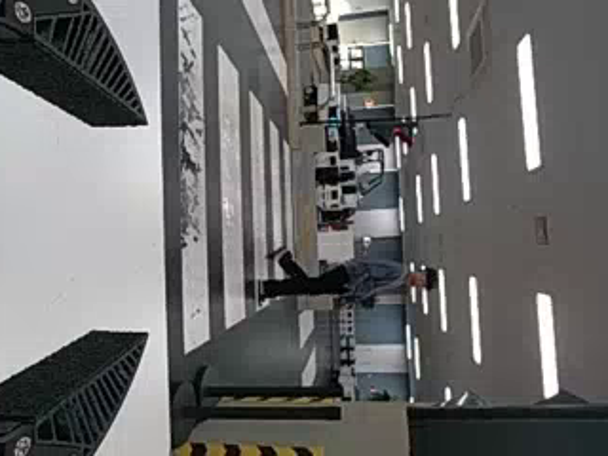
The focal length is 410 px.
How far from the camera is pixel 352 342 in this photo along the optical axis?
13914mm

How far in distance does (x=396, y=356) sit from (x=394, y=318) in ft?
4.007

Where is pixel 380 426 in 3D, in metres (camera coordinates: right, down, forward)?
(0.454, 1.176, 2.450)

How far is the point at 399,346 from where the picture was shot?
13595 millimetres

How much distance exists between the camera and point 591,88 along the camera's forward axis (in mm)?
2933

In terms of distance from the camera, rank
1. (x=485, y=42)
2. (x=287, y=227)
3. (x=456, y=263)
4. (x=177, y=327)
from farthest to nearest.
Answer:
(x=456, y=263)
(x=287, y=227)
(x=485, y=42)
(x=177, y=327)

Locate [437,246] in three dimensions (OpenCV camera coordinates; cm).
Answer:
(279.5, 37.4, 869.8)

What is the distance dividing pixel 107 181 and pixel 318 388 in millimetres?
2347

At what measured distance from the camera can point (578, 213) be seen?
3.188 metres

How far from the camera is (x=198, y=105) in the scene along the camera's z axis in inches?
109.13

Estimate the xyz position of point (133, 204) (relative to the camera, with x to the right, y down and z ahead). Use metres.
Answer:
(-0.218, -0.031, 0.521)

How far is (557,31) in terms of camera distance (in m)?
3.369

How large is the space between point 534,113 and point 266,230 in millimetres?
2897

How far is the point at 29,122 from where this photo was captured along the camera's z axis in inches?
13.99

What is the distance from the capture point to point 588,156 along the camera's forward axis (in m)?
3.021

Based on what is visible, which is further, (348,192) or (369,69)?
(369,69)

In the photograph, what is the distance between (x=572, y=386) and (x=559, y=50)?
271.2 cm

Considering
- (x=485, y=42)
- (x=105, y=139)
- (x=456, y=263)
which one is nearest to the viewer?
(x=105, y=139)

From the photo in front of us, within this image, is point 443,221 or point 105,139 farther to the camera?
point 443,221

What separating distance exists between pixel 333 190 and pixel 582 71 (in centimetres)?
637.6

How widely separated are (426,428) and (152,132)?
1340 millimetres

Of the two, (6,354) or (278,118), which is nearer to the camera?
(6,354)

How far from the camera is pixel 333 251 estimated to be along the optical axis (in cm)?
891.9
